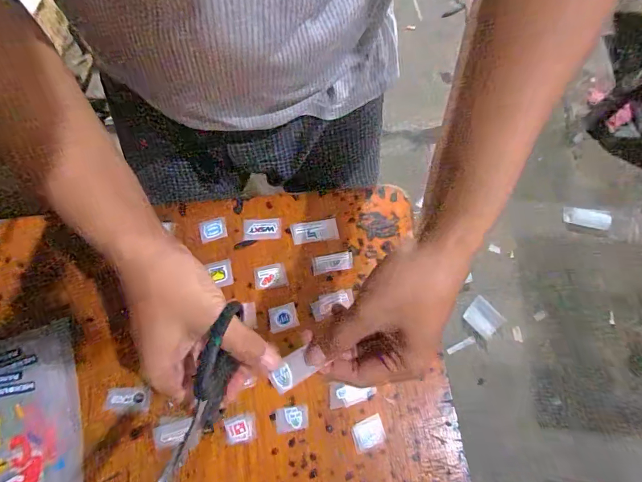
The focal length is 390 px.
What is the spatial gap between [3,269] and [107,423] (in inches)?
8.91

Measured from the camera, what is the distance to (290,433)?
0.409 meters

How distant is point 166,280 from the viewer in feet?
0.892

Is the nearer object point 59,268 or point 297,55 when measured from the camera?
point 297,55

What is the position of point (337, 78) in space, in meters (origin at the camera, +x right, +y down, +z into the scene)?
(0.018, -0.173, 0.416)

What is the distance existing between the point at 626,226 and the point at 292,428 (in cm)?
154.9

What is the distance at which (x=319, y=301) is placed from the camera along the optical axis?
1.493 ft

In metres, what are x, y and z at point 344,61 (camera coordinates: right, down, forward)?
(0.023, -0.179, 0.391)

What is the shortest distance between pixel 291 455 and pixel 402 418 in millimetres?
122

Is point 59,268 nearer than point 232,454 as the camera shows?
No

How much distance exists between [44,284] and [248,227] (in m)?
0.241

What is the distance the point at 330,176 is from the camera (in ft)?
1.671

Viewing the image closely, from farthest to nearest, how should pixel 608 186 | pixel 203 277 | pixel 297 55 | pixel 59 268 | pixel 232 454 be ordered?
1. pixel 608 186
2. pixel 59 268
3. pixel 232 454
4. pixel 297 55
5. pixel 203 277

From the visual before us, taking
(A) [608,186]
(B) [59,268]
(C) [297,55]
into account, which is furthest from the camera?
(A) [608,186]

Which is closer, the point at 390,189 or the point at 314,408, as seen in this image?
the point at 314,408

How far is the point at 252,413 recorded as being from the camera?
0.413 metres

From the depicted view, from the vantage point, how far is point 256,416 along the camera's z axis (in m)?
0.413

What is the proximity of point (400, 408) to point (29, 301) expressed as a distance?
0.434m

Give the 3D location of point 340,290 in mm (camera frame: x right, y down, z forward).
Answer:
(22, 58, 462)

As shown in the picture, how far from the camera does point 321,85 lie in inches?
16.02

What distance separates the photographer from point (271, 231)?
1.605ft

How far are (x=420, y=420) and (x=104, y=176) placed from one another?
1.237ft

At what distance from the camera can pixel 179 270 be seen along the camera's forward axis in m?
0.280
